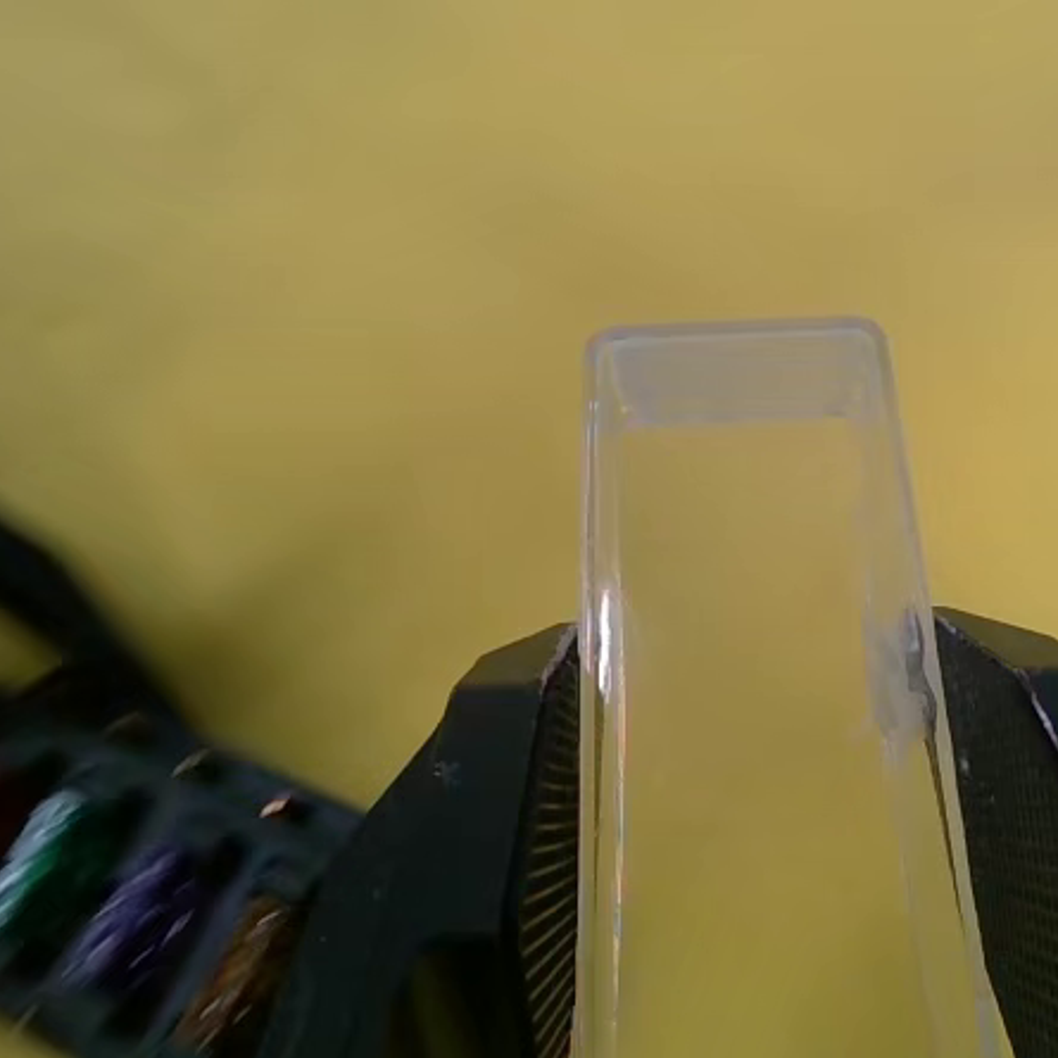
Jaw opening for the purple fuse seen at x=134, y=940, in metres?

0.013 metres.

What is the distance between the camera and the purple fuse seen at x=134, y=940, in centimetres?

13.2 centimetres.

